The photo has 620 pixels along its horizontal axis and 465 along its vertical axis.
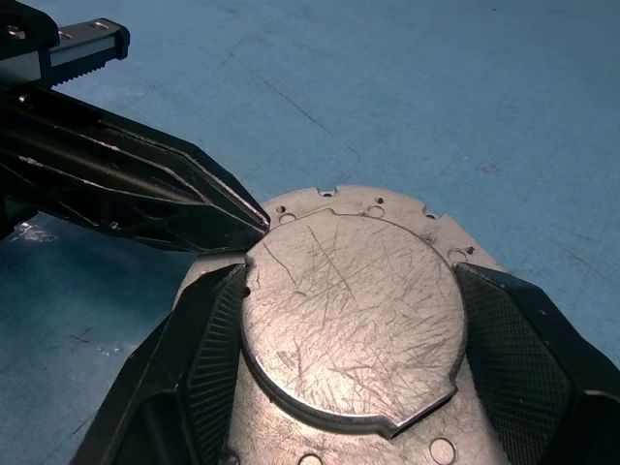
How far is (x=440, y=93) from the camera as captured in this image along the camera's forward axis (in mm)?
232

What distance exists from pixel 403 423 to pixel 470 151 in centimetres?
16.3

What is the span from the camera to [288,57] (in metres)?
0.242

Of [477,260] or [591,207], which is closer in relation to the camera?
[477,260]

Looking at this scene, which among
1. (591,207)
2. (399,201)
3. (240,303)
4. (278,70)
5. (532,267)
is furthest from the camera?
(278,70)

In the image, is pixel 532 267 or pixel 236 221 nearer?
pixel 236 221

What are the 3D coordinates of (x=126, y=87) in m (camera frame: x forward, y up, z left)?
(0.209, 0.080, 0.098)

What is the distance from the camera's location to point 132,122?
0.355 ft

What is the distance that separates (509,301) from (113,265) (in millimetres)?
129

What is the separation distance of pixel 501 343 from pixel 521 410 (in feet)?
0.043

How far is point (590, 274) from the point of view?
0.514 ft

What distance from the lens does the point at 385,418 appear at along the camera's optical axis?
3.11 inches

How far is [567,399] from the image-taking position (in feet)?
0.197

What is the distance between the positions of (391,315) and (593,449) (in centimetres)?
4.4

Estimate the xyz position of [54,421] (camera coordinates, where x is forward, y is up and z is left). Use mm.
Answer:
(112, -56, 74)

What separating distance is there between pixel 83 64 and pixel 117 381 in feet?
0.359

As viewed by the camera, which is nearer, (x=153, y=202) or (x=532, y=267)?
(x=153, y=202)

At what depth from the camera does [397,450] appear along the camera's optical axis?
0.256ft

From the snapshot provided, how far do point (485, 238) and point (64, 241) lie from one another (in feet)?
0.563

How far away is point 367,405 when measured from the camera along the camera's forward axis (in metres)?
0.080

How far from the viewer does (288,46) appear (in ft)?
0.815

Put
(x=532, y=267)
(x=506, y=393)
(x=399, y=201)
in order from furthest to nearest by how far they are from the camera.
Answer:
(x=532, y=267), (x=399, y=201), (x=506, y=393)

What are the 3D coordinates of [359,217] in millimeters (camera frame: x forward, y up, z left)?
(112, 5, -16)
